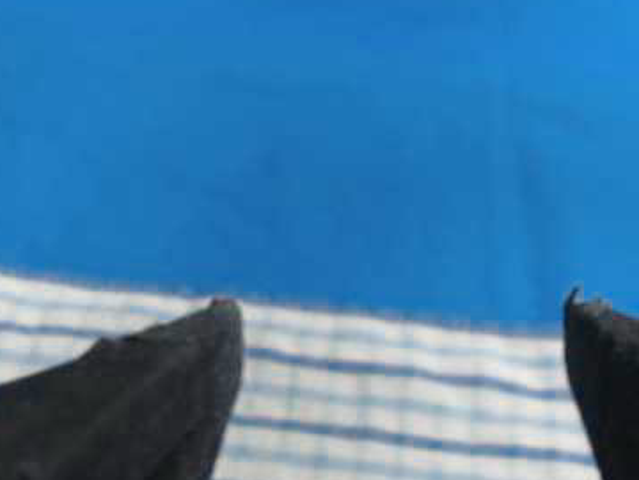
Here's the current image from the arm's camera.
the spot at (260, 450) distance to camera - 389 millimetres
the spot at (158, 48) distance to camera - 537 millimetres
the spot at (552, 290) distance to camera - 450 millimetres
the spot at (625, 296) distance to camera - 452 millimetres
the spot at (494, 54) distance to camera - 553 millimetres
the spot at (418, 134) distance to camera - 510 millimetres
